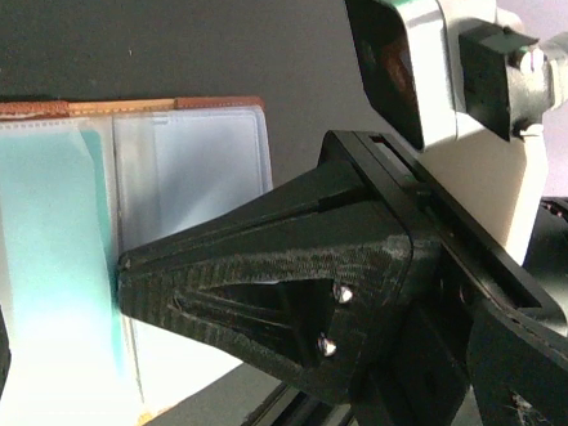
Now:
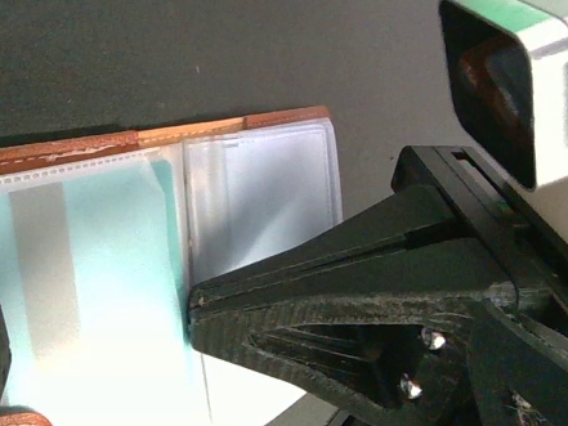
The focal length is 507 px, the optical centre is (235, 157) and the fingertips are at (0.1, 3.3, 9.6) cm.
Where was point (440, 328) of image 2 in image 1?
[346, 280]
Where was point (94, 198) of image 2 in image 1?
[24, 159]
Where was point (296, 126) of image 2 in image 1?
[227, 111]
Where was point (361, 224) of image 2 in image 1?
[281, 194]
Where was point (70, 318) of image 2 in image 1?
out of view
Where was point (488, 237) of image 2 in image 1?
[392, 201]
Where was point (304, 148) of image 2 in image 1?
[235, 132]
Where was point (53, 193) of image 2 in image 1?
out of view
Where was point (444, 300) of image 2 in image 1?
[347, 252]
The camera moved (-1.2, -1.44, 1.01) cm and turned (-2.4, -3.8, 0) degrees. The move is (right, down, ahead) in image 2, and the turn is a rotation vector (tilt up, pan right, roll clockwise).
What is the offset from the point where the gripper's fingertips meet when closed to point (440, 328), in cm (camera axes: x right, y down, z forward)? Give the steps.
Match in image 1: (346, 280)
Lens distortion: small
Without the rotation = (346, 280) rotated by (2.4, 3.8, 0) degrees = (381, 260)
Disparity in y = 260 - 328 = -68 px
Pixels from centre = 260 - 157 = 103 px
Depth = (focal length × move down - pixels from centre × move ahead) / disparity = (507 × (-1.44) - 103 × 1.01) / (-68) = (-730.08 - 104.03) / (-68) = -834.11 / (-68) = 12.3 cm
Right of the camera = (x - centre x) × depth / focal length = (440 - 235) × 12.3 / 507 = 5.0 cm
Down from the camera = (y - centre y) × depth / focal length = (328 - 157) × 12.3 / 507 = 4.1 cm
Offset = (right, down, depth) - fingertips = (5.0, 4.1, 12.3) - (0.1, 3.3, 9.6) = (4.9, 0.8, 2.7) cm
Between the fingers? no
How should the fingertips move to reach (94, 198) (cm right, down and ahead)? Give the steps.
Match in image 1: (24, 159)
Lens distortion: small
Without the rotation = (24, 159) rotated by (2.4, 3.8, 0) degrees = (62, 138)
Disparity in y = 138 - 198 = -60 px
Pixels from centre = 138 - 157 = -19 px
Depth = (focal length × move down - pixels from centre × move ahead) / disparity = (507 × (-1.44) - (-19) × 1.01) / (-60) = (-730.08 - (-19.19)) / (-60) = -710.89 / (-60) = 11.8 cm
Right of the camera = (x - centre x) × depth / focal length = (94 - 235) × 11.8 / 507 = -3.3 cm
Down from the camera = (y - centre y) × depth / focal length = (198 - 157) × 11.8 / 507 = 1.0 cm
Offset = (right, down, depth) - fingertips = (-3.3, 1.0, 11.8) - (0.1, 3.3, 9.6) = (-3.4, -2.3, 2.2) cm
Between the fingers? no
